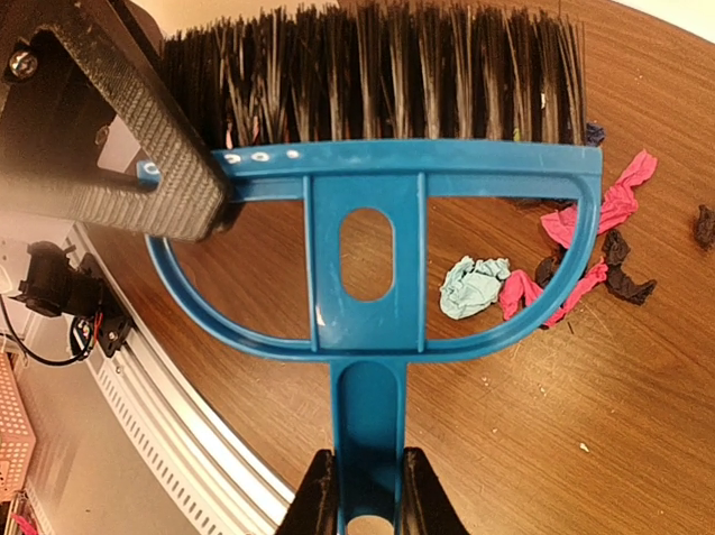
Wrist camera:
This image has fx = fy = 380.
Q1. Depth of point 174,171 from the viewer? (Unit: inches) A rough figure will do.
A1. It's roughly 3 in from the lens.

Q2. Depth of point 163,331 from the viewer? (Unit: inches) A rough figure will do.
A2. It's roughly 16 in from the lens.

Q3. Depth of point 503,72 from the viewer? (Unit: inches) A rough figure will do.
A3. It's roughly 3 in from the lens.

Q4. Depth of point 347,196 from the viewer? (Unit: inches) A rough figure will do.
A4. It's roughly 3 in from the lens.

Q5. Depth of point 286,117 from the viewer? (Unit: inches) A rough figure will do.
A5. It's roughly 3 in from the lens.

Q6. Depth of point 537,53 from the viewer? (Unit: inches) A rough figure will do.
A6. It's roughly 3 in from the lens.

